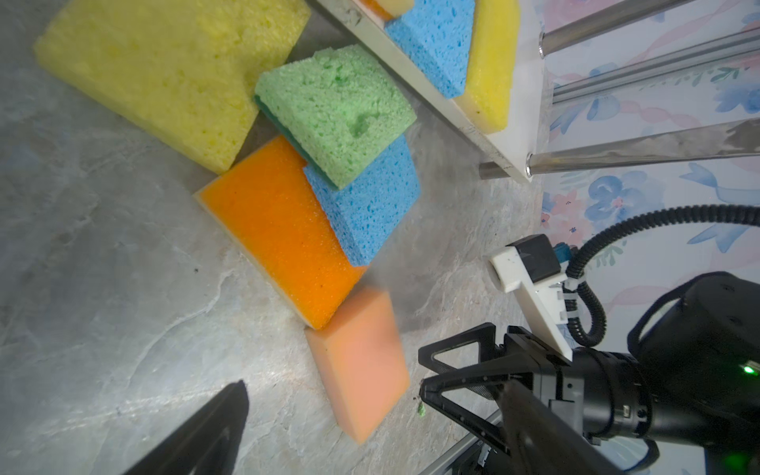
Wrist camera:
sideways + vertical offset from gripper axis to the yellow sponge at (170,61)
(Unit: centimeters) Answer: Left by 9.7 cm; up by 10.4 cm
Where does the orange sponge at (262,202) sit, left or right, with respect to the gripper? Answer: Left
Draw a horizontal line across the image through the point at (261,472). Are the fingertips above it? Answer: Yes
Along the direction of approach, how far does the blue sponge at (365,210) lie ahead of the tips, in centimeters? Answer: 12.7 cm
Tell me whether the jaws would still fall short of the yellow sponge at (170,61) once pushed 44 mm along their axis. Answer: Yes
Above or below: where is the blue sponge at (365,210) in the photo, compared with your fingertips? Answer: Above
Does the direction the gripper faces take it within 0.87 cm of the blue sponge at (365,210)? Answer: No
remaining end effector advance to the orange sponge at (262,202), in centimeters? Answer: 9.3 cm
